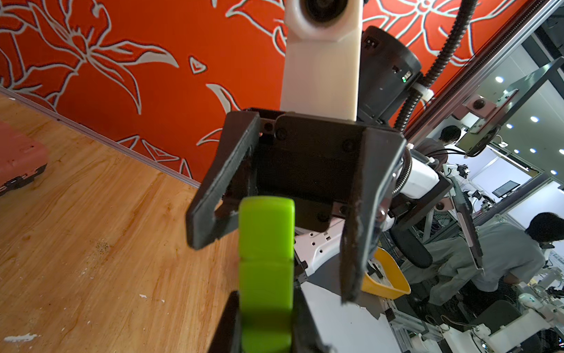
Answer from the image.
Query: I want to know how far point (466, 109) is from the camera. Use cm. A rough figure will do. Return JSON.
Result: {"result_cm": 65}
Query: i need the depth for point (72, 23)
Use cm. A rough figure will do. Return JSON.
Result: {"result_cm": 48}
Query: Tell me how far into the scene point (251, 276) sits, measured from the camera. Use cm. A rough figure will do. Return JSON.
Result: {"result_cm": 8}
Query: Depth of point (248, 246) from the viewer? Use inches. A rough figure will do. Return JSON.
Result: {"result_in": 3}
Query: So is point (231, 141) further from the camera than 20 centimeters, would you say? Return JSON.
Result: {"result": false}
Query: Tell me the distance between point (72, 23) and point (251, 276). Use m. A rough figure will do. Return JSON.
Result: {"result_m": 0.70}
